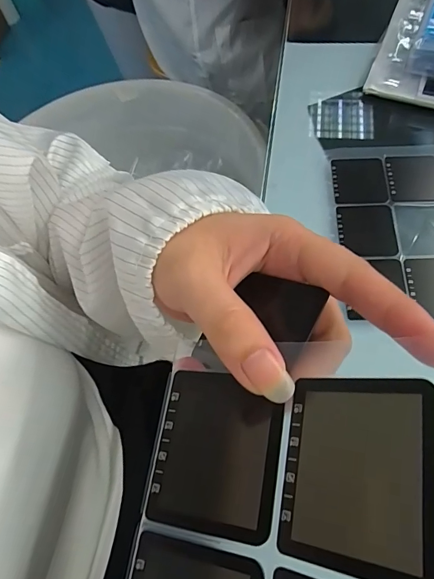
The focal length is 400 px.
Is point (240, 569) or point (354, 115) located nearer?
point (240, 569)

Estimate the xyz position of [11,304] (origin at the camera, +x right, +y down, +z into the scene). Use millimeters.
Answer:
(-112, 9, 236)

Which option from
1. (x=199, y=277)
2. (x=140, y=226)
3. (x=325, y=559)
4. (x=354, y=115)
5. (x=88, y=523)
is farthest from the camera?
(x=354, y=115)

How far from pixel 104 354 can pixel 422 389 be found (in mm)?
271

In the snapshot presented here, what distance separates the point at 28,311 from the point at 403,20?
0.51 meters

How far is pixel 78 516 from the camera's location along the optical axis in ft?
1.05

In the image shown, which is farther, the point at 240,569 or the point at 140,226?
the point at 140,226

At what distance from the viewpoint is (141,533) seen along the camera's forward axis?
14.7 centimetres

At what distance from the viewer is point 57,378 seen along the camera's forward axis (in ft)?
0.90

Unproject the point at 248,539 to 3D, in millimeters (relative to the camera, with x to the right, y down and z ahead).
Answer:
(11, 83, 129)

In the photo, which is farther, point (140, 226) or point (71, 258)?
point (71, 258)

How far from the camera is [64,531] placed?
0.31 meters

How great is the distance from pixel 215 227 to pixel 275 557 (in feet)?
0.41

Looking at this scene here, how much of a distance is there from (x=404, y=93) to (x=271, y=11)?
2.169 ft

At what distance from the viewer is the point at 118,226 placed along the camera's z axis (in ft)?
0.59

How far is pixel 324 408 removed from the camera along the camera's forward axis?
13.1 centimetres

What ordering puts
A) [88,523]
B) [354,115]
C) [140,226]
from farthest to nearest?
[354,115] → [88,523] → [140,226]

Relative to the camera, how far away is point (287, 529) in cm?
12.3

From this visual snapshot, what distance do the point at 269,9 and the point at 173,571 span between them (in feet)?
3.47

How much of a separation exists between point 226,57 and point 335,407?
0.90 metres

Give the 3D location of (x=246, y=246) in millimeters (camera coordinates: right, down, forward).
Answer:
(14, -18, 169)

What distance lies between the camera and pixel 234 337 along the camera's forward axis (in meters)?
0.14

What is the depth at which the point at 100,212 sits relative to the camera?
0.19 m
